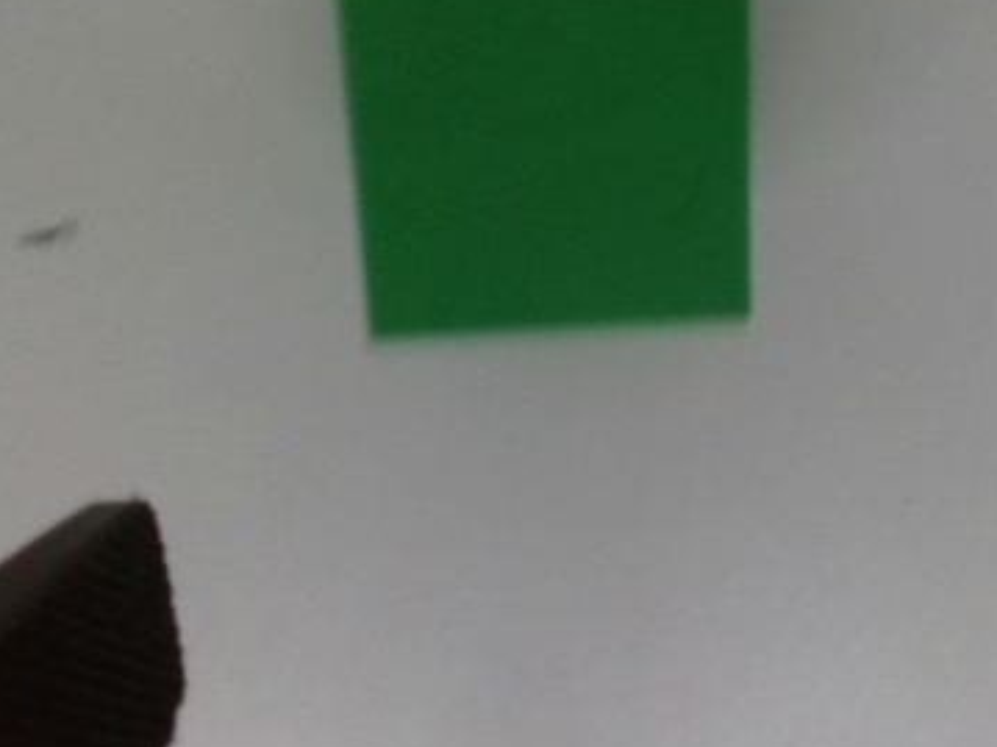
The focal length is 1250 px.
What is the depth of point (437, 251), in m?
0.159
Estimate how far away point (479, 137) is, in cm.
15.5
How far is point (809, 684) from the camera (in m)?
0.242
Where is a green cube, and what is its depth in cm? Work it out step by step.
Location: (545, 126)
Endpoints: (350, 137), (749, 113)
Apparent size = √((749 - 350)² + (137 - 113)²) = 400 px
True size ≈ 5.0 cm
Depth = focal length · true size / apparent size = 1250 · 5.0 / 400 = 15.6 cm
